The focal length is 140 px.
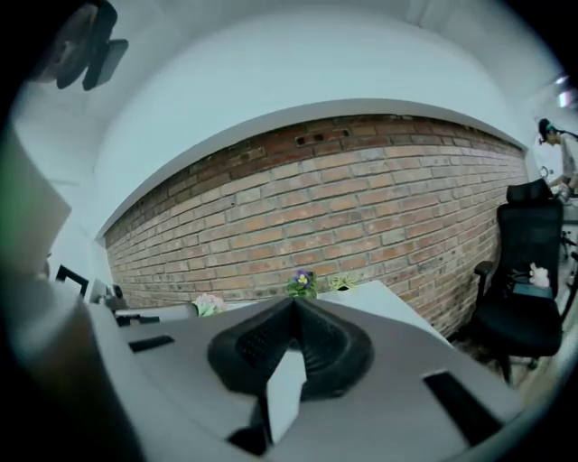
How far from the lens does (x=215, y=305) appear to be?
45.9cm

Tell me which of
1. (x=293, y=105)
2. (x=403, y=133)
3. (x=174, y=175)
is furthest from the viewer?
(x=174, y=175)

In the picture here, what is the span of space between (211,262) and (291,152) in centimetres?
59.7

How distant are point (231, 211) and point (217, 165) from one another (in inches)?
9.30

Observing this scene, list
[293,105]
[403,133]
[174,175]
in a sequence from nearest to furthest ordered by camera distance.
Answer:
1. [293,105]
2. [403,133]
3. [174,175]

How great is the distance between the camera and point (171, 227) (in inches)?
23.51

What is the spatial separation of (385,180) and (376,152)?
0.423 ft

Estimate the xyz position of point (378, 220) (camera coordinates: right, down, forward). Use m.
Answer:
(0.340, -0.037, 0.488)

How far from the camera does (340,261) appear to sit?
512 millimetres

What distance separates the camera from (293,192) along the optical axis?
52.2 cm

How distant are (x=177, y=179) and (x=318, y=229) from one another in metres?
0.771

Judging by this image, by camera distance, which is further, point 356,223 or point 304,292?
point 356,223

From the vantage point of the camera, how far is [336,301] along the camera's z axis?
434 millimetres

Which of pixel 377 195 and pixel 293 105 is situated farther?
pixel 377 195

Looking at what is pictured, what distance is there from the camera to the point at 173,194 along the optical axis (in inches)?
23.10

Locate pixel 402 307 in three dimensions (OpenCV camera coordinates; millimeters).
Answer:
(313, 222, 297)

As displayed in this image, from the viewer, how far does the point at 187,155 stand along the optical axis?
445 mm

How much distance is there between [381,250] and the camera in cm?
49.2

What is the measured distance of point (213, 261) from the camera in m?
0.571

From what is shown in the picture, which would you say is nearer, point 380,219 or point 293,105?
point 293,105

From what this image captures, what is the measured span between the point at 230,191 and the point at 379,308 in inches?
27.33

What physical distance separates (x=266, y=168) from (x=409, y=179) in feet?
2.009

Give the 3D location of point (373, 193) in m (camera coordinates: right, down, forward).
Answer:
(0.318, -0.144, 0.486)
